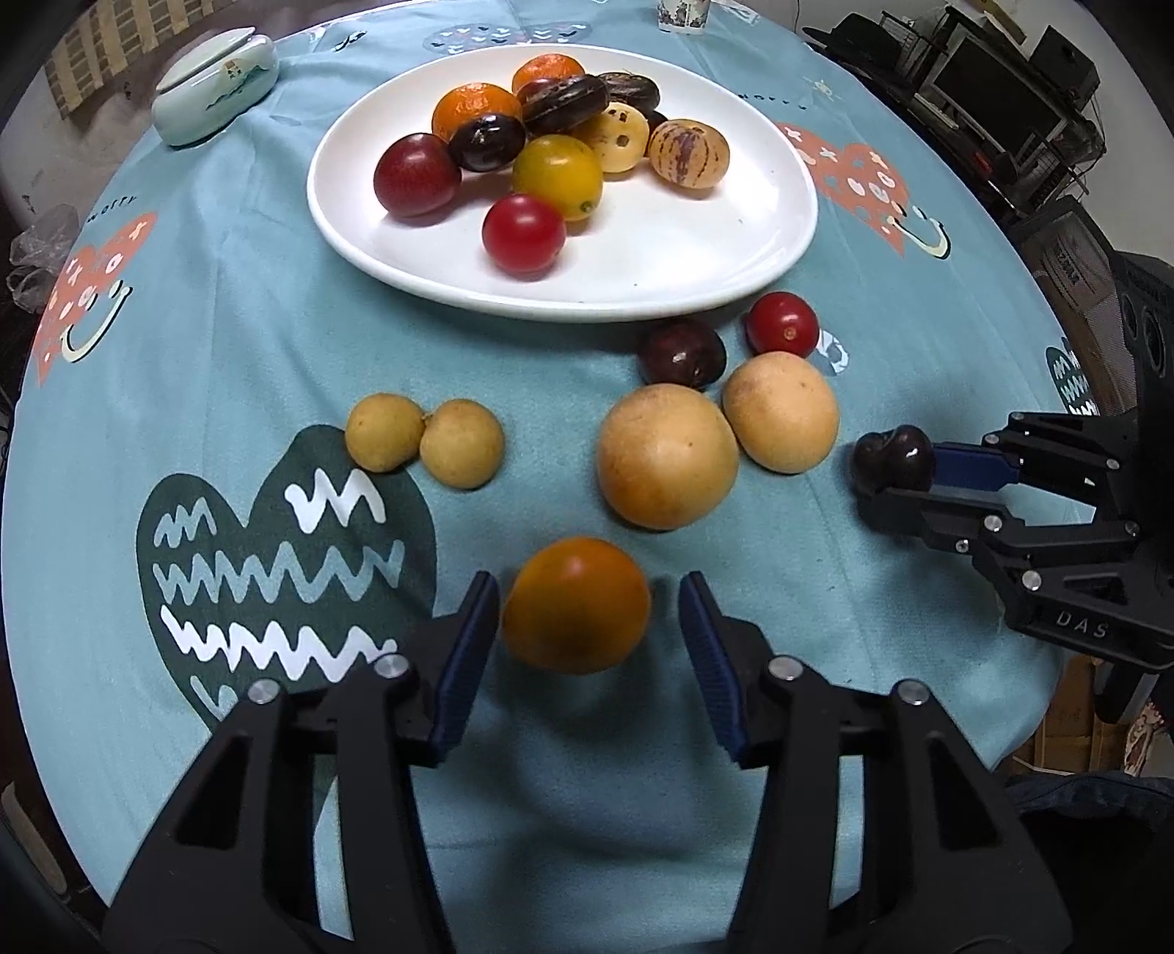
[request] When the teal cloth located at (219,307) is moved to the plate located at (660,255), does it go right or left in the photo?
(A) right
(B) left
[reply] A
[request] As the frame is displayed, does the plate located at (660,255) sit down or up from the orange fruit located at (575,602)?
(A) down
(B) up
[reply] B
[request] To put the orange fruit located at (575,602) where the teal cloth located at (219,307) is, should it go right or left in the photo?
(A) right
(B) left
[reply] B
[request] Can you confirm whether the orange fruit located at (575,602) is wider than 20 mm?
(A) Yes
(B) No
[reply] A
[request] Is the orange fruit located at (575,602) supposed to come closer to the camera or go farther from the camera to get to the plate located at (660,255)?
(A) farther
(B) closer
[reply] A
[request] To put the teal cloth located at (219,307) at the orange fruit located at (575,602), which way in the frame must it move? Choose up or down.
(A) down
(B) up
[reply] A
